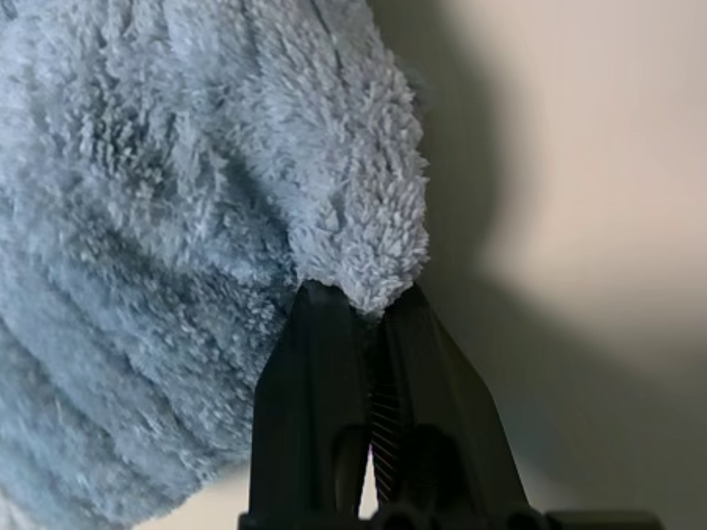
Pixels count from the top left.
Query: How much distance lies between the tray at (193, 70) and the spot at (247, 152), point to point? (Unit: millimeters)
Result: I can't tell, because I don't see any tray.
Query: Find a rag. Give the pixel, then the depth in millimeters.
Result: (138, 224), 131 millimeters
